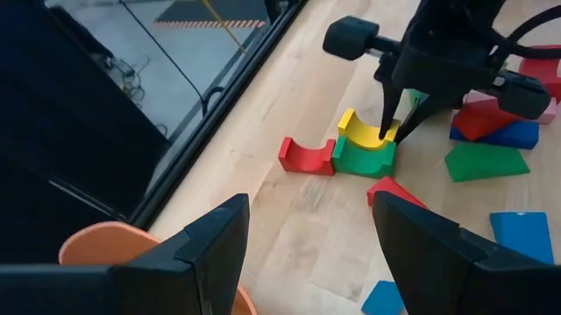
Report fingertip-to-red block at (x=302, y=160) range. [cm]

about 21.9 cm

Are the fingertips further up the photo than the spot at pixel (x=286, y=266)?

yes

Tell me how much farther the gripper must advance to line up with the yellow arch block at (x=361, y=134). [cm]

about 21.2 cm

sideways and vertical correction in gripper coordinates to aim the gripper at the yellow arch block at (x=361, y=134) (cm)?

right by 7.7 cm, then down by 2.5 cm

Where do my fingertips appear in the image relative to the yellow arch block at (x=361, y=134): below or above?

below

